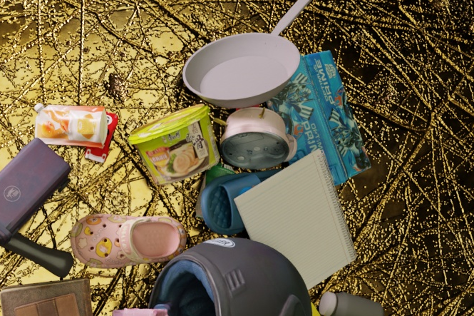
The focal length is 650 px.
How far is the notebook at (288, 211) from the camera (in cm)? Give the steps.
Opposite edges: (274, 174), (333, 274)
Real span across the line of sight: about 20.2 cm
Apparent span = sqrt((333 - 274)^2 + (274 - 174)^2) = 116 px
Distance from the camera = focal length * real span / apparent span = 650 * 20.2 / 116 = 113.2 cm
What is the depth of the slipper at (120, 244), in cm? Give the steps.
Opposite edges: (70, 240), (186, 240)
Real span across the line of sight: about 19.4 cm
Apparent span = 186 - 70 = 116 px
Distance from the camera = focal length * real span / apparent span = 650 * 19.4 / 116 = 108.7 cm
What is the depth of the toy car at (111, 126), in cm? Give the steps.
Opposite edges: (114, 113), (93, 161)
Real span across the line of sight: about 8.9 cm
Apparent span = sqrt((114 - 93)^2 + (161 - 113)^2) = 52 px
Distance from the camera = focal length * real span / apparent span = 650 * 8.9 / 52 = 111.2 cm
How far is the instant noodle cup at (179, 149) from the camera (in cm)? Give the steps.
Opposite edges: (128, 141), (210, 108)
Real span across the line of sight: about 14.7 cm
Apparent span = sqrt((210 - 128)^2 + (141 - 108)^2) = 88 px
Distance from the camera = focal length * real span / apparent span = 650 * 14.7 / 88 = 108.6 cm
